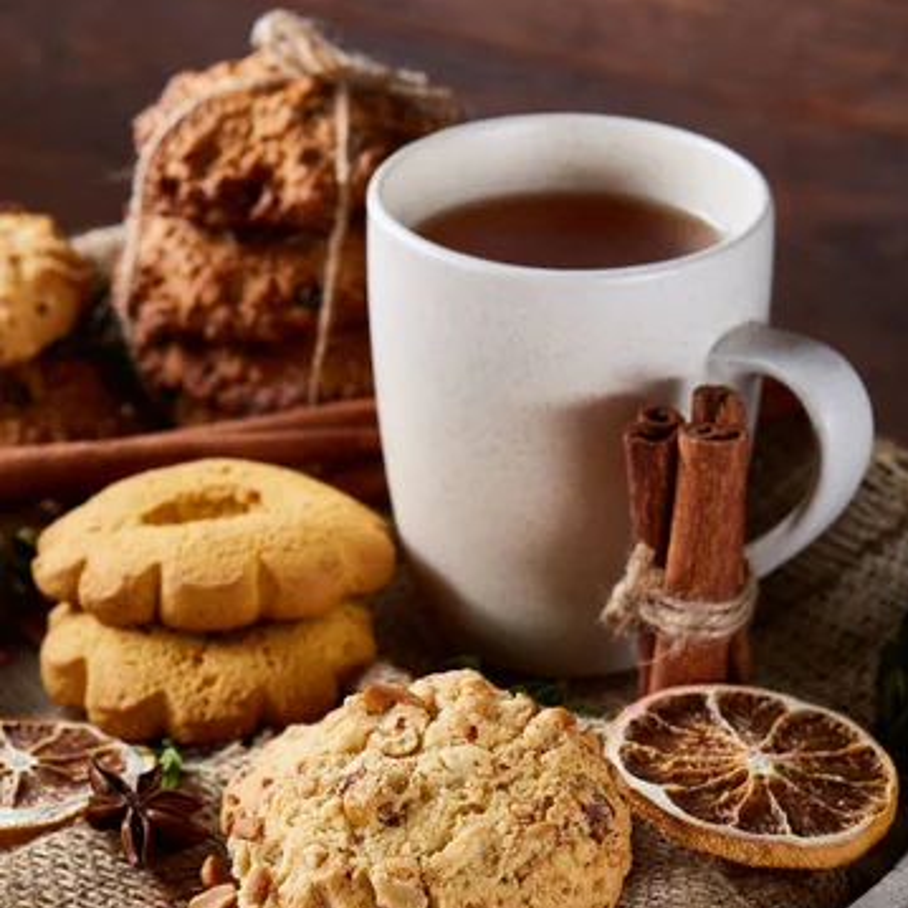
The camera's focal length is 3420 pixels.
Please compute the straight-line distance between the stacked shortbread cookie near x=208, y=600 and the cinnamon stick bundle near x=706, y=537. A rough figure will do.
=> Approx. 10 cm.
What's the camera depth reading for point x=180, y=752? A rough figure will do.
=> Approx. 69 cm.
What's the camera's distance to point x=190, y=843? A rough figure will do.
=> Approx. 66 cm.
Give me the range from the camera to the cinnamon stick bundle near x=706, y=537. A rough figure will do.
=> Approx. 67 cm.
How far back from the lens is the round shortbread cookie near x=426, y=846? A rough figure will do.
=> Approx. 60 cm.
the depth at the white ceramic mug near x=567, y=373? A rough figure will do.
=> Approx. 68 cm.
